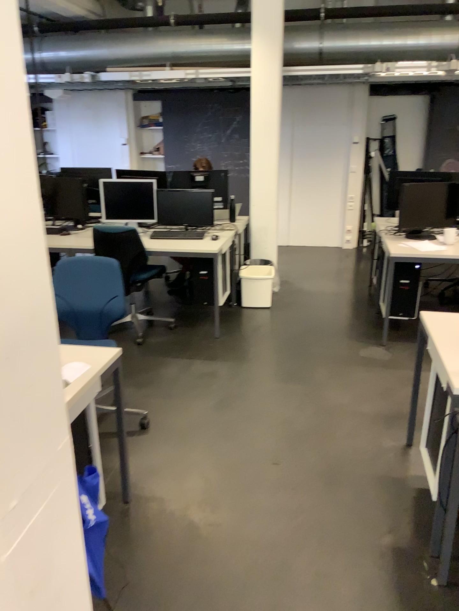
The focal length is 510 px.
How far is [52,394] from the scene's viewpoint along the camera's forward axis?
1.17 metres

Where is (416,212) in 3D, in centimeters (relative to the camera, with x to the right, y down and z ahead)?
(157, -73, 426)

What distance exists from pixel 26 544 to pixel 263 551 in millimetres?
1149

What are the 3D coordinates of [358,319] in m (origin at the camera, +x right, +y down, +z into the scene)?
(1.13, 0.18, 4.41)

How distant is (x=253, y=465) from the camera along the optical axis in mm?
2500

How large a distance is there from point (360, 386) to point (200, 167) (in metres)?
2.50

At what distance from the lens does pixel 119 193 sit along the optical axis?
14.5ft

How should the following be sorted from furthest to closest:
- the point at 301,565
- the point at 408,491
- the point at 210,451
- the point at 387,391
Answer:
the point at 387,391 > the point at 210,451 > the point at 408,491 > the point at 301,565

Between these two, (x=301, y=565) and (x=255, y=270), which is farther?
(x=255, y=270)

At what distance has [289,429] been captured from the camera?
280cm

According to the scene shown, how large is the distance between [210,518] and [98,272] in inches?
56.2

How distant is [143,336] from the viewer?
13.1 ft

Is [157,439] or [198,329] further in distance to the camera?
[198,329]

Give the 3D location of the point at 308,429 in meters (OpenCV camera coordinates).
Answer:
(0.44, 0.72, 2.80)

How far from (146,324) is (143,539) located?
2242mm

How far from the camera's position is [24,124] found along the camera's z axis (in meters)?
0.97

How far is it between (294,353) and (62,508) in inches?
106

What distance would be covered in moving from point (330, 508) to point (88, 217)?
10.8 ft

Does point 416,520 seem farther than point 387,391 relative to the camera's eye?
No

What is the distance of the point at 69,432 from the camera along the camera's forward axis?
1.71 m

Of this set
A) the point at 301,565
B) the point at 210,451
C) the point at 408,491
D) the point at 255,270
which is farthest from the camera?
the point at 255,270

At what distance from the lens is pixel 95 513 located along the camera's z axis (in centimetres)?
156

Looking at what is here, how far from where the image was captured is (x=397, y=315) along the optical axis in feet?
13.2
